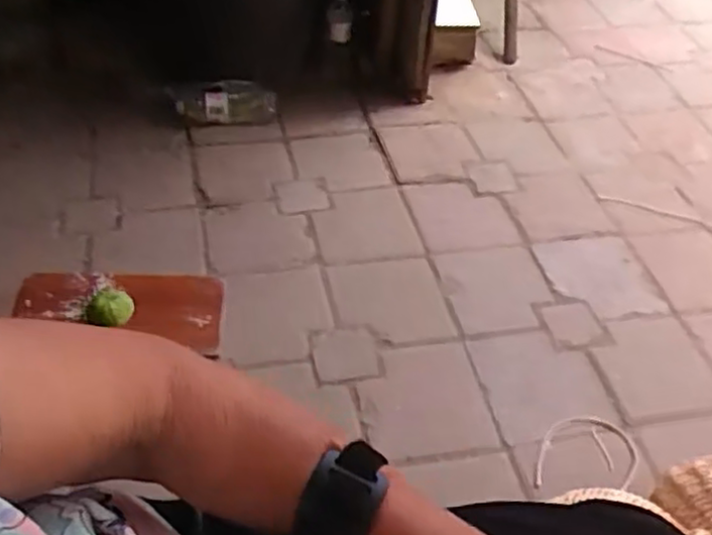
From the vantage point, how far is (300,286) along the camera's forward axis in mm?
1234

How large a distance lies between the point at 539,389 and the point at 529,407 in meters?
0.04

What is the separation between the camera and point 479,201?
4.748 ft

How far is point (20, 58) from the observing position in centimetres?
158.0

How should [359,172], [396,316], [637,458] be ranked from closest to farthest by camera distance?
1. [637,458]
2. [396,316]
3. [359,172]

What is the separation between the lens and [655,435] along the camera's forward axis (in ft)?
3.60

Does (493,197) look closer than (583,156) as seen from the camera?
Yes

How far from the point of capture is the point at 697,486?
2.607ft

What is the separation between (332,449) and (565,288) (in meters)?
1.02

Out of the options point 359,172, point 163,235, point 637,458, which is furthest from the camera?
point 359,172

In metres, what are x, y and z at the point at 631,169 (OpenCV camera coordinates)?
(0.629, -0.224, 1.596)

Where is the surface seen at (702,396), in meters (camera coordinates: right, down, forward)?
(0.562, 0.208, 1.134)

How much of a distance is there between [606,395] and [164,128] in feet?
3.51

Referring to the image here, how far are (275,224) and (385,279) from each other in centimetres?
26.2

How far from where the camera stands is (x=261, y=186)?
1444 mm

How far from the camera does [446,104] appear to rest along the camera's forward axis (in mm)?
1686

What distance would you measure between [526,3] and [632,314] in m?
1.30

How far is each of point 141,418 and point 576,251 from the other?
116.3cm

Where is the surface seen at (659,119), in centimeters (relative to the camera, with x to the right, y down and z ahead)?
(76.2, -37.2, 175.9)

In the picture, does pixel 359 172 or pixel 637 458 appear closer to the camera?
pixel 637 458

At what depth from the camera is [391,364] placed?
1.13 meters

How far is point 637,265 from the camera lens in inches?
52.44

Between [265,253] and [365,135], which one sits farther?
[365,135]
